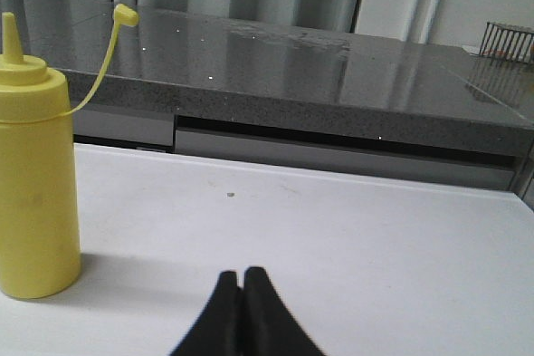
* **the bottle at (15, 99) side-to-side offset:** 0.139 m left.
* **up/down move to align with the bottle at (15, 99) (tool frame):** 0.023 m up.
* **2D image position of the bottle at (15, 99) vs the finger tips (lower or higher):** Higher.
